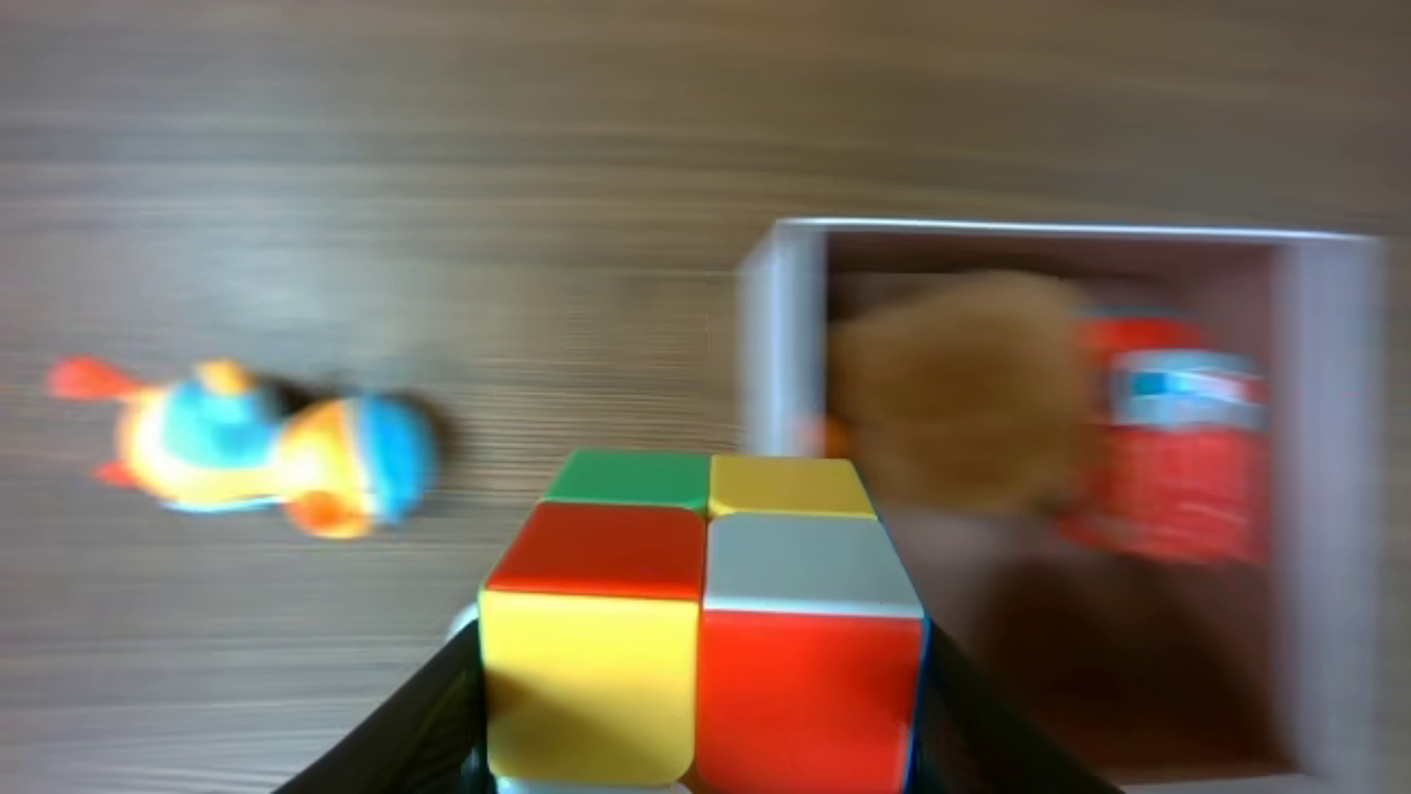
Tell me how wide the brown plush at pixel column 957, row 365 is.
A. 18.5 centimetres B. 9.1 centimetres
B
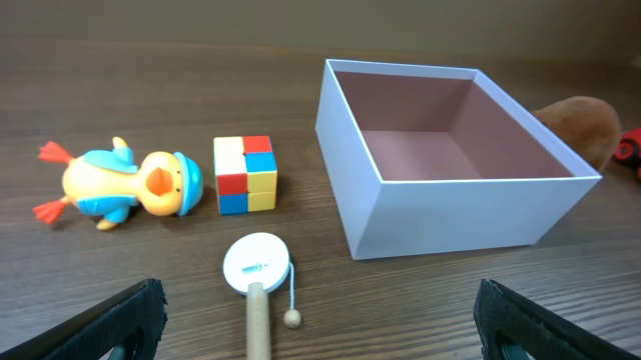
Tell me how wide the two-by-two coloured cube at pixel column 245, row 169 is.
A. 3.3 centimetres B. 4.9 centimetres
B
